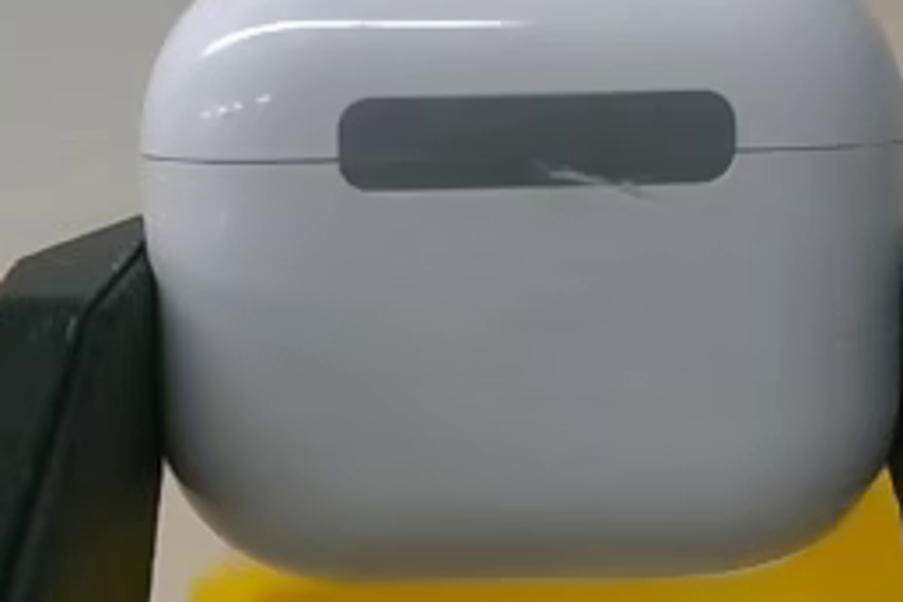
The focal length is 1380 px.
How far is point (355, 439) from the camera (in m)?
0.088
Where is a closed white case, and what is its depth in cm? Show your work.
Pixel: (523, 250)
Edge pixels: (150, 262), (902, 250)
Apparent size = √((902 − 150)² + (262 − 250)²) = 752 px
True size ≈ 4.8 cm
Depth = focal length × true size / apparent size = 1380 × 4.8 / 752 = 8.8 cm
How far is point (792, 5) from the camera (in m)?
0.085
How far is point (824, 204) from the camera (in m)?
0.085
